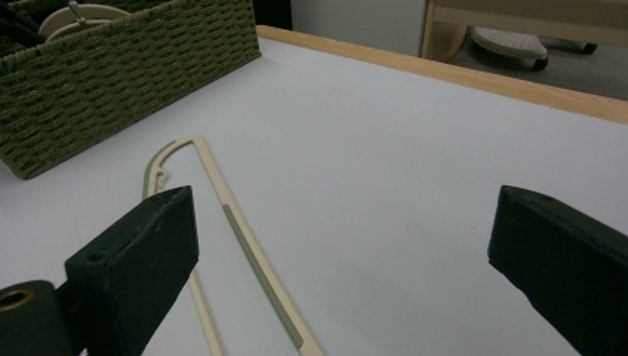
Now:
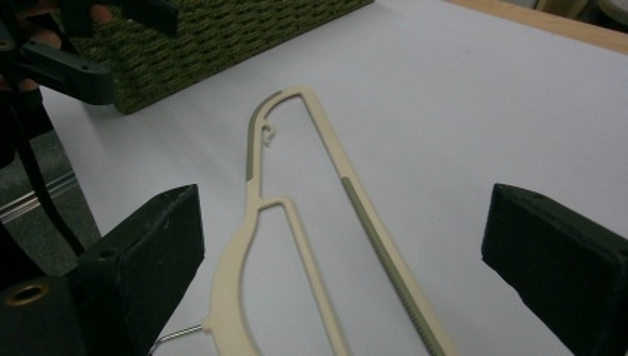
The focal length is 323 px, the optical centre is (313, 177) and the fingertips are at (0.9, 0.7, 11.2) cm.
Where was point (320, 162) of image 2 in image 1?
[206, 195]
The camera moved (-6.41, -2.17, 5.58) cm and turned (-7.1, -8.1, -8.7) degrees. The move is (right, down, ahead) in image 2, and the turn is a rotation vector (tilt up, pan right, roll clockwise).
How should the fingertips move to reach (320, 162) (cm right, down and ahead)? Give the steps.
Same point in image 1: (206, 195)
Lens distortion: small
With the camera's turn undone = (206, 195) rotated by (7.1, 8.1, 8.7) degrees = (256, 143)
Shift in x = 256 - 320 = -64 px
Pixels from centre = 256 - 313 = -57 px
Depth = (focal length × move right - pixels from centre × move ahead) / shift = (323 × (-6.41) - (-57) × 5.58) / (-64) = (-2070.43 - (-318.06)) / (-64) = -1752.37 / (-64) = 27.4 cm
Right of the camera = (x - centre x) × depth / focal length = (320 - 313) × 27.4 / 323 = 0.6 cm
Down from the camera = (y - centre y) × depth / focal length = (162 - 177) × 27.4 / 323 = -1.3 cm
Offset = (right, down, depth) - fingertips = (0.6, -1.3, 27.4) - (0.9, 0.7, 11.2) = (-0.3, -2.0, 16.2) cm
Between the fingers? no
